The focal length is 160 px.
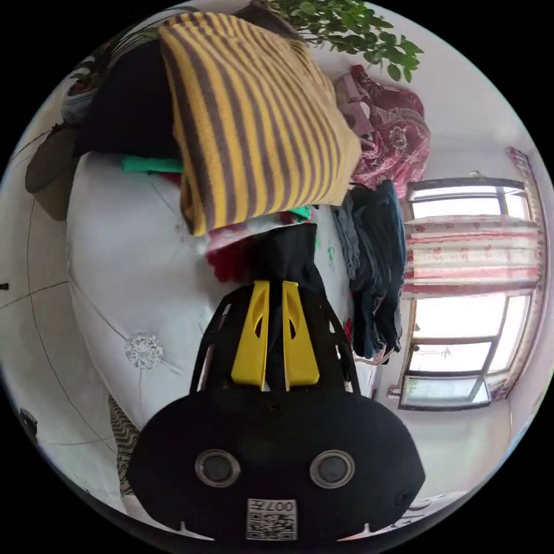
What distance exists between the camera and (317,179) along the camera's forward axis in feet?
0.461

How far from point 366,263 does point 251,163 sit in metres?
0.645

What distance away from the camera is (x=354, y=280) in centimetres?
65.5

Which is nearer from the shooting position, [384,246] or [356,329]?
[384,246]

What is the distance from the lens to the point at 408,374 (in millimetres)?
1902

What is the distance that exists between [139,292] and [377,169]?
1.233 meters

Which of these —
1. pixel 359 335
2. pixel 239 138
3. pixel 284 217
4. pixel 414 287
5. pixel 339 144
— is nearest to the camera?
pixel 239 138

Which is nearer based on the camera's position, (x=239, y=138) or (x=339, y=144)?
(x=239, y=138)

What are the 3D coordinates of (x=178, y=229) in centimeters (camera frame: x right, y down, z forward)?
(-11.1, -5.7, 15.3)

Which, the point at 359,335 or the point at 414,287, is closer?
the point at 359,335

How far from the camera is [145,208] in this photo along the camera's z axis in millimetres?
121

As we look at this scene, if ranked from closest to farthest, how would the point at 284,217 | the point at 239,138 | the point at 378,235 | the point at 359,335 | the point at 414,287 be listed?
the point at 239,138
the point at 284,217
the point at 378,235
the point at 359,335
the point at 414,287

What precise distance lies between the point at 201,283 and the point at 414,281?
2186 mm

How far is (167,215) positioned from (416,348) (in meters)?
3.092

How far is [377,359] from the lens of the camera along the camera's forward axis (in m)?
0.674

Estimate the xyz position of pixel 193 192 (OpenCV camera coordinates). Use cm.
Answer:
(-5.4, -5.6, 8.5)

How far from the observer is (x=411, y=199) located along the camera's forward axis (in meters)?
1.462

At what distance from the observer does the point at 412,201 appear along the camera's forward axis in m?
1.500

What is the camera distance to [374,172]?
2.607 ft

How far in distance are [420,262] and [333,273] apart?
1747 mm

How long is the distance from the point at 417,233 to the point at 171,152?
2.129m

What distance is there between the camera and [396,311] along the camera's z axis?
0.575 meters

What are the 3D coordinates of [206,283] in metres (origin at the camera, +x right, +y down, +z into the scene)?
(-0.088, 0.002, 0.184)
